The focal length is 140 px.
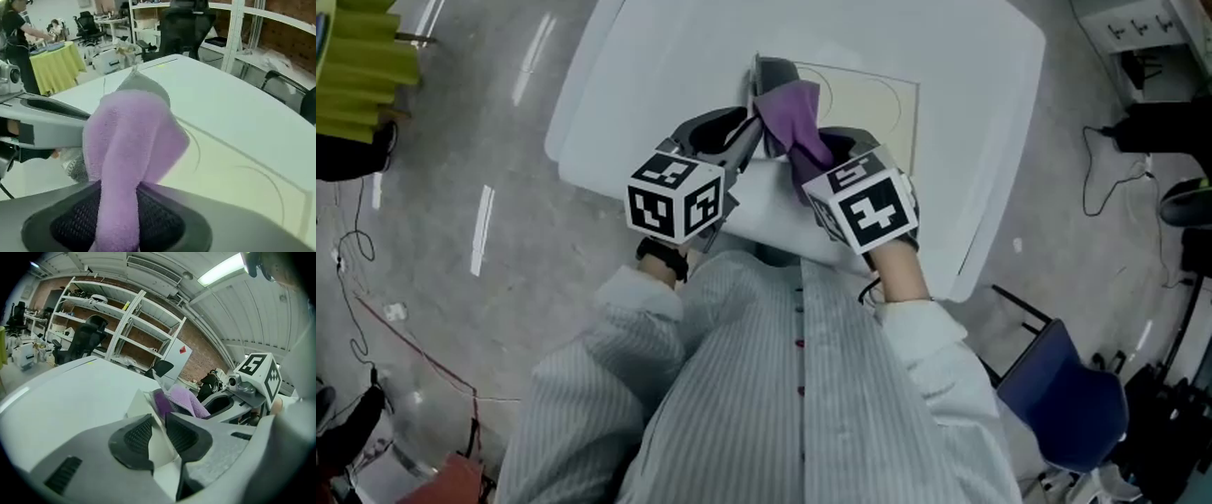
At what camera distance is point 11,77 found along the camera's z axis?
0.087 m

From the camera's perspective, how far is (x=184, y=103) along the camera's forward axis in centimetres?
34.1

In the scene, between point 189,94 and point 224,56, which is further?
point 224,56

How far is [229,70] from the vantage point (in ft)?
4.408

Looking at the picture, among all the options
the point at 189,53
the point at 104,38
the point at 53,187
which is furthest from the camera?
the point at 104,38

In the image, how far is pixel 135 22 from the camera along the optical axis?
2293mm

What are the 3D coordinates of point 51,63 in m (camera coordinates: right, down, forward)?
(-1.123, -0.690, 1.084)

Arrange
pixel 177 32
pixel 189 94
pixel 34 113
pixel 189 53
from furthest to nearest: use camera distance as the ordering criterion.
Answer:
1. pixel 189 53
2. pixel 177 32
3. pixel 189 94
4. pixel 34 113

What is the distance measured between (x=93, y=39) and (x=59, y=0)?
2934 millimetres

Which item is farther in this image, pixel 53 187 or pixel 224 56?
pixel 224 56

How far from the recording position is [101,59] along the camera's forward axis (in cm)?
181.6

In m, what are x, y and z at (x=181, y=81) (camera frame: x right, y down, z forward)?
(0.076, -0.134, 0.412)

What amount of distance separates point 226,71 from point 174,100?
132.8 cm

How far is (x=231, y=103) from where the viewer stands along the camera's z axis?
1.136 feet

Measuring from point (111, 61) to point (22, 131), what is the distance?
2228 mm

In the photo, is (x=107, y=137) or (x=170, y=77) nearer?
(x=107, y=137)

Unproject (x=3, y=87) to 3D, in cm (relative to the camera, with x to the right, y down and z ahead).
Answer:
(-14.9, -3.7, 7.7)

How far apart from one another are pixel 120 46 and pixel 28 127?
269.4 cm

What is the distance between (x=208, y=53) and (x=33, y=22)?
633.6cm

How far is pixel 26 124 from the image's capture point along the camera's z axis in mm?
80

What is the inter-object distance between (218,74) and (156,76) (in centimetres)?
20.8

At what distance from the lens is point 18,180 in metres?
0.164

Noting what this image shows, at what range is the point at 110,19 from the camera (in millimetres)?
3096
